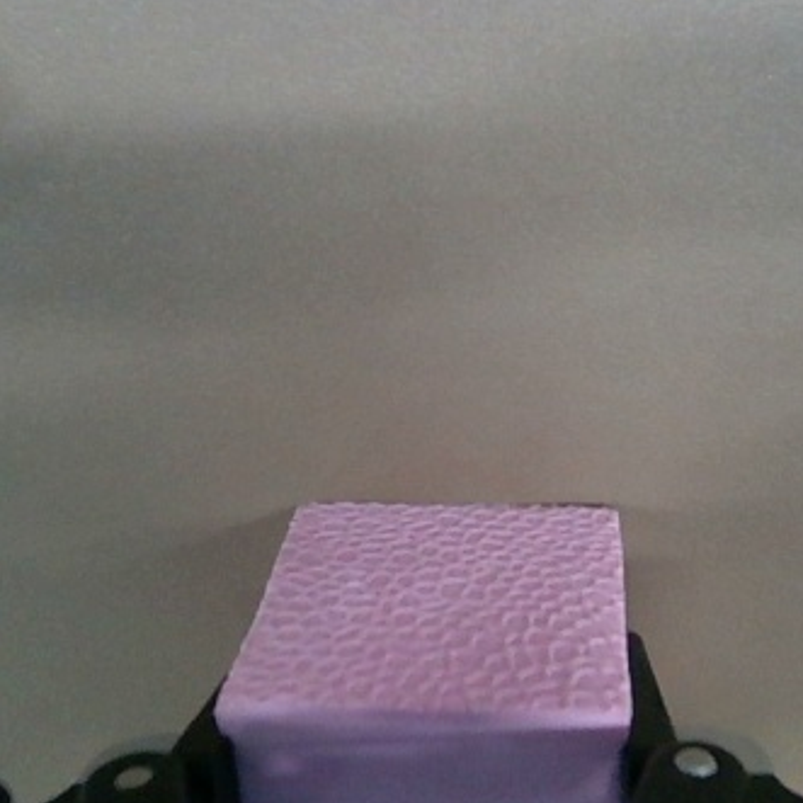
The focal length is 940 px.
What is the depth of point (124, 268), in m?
0.157
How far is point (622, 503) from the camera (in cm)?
17.4
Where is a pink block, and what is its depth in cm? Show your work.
Position in the image: (423, 704)
Edges: (217, 707), (629, 707)
Size in pixels = 629 - 217 = 412 px
Real size: about 5.2 cm
Depth = focal length * real size / size in pixels = 940 * 5.2 / 412 = 11.9 cm
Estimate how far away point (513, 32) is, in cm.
14.4
